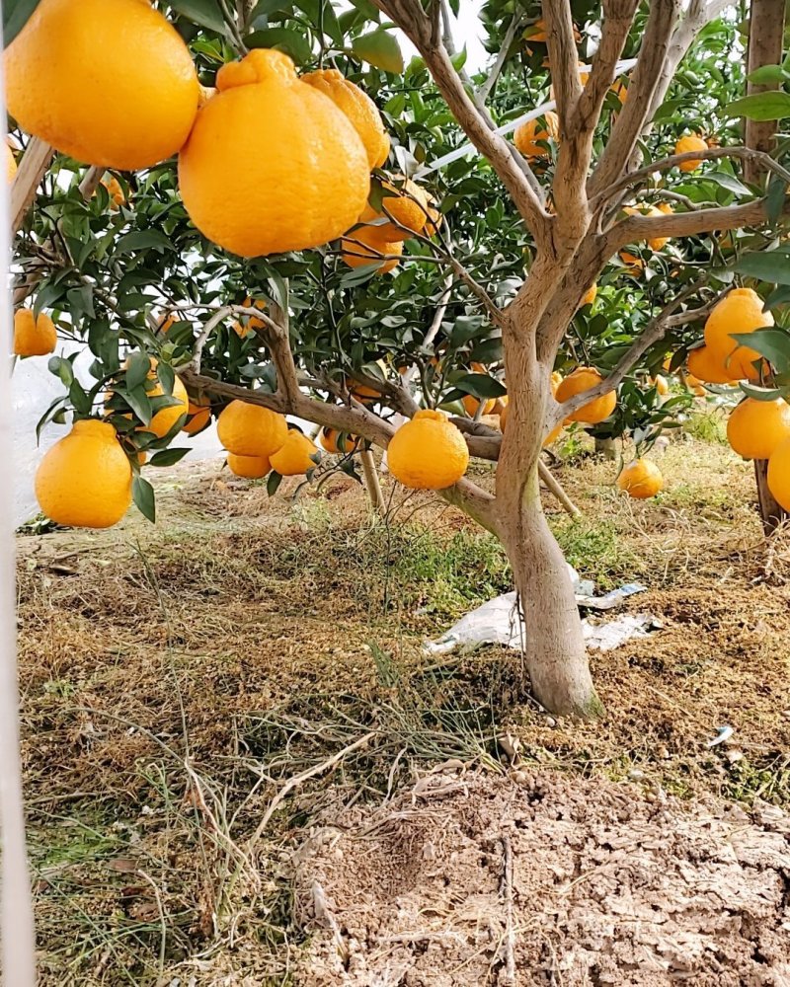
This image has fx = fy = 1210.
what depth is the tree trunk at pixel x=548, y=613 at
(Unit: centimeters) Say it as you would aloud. One hundred thirty-seven centimetres
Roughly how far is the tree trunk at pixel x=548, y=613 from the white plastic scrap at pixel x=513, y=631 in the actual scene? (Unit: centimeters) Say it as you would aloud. Twenty centimetres
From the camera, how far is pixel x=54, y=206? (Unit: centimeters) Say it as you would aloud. One hundred eleven centimetres
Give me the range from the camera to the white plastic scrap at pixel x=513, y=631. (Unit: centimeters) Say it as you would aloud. One hundred fifty-seven centimetres
